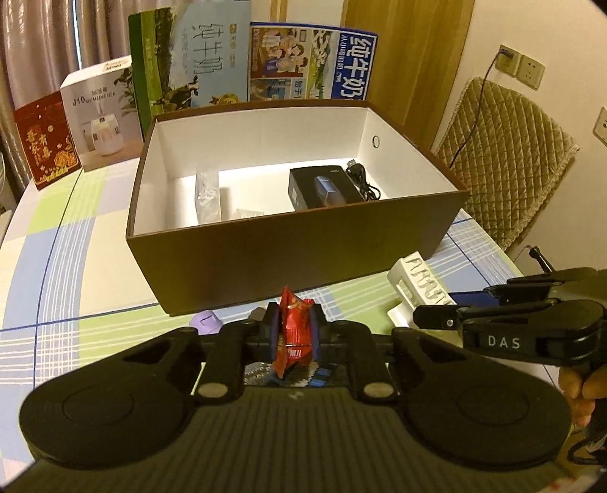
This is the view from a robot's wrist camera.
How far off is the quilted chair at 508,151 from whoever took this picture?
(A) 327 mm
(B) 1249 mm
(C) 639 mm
C

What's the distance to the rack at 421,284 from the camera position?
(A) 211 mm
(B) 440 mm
A

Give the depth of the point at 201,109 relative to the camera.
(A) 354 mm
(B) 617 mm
A

